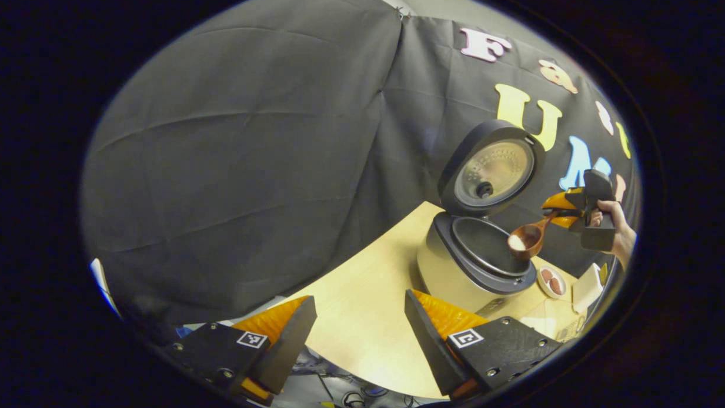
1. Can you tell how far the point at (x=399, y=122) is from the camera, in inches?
32.7 inches.
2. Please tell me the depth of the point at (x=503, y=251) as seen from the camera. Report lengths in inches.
14.5 inches.
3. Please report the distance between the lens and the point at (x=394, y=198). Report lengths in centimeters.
97.0 centimeters.
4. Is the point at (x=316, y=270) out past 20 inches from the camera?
Yep.
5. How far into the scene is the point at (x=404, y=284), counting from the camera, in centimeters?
39.3 centimeters.
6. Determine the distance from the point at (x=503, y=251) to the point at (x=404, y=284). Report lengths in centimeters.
27.6 centimeters.
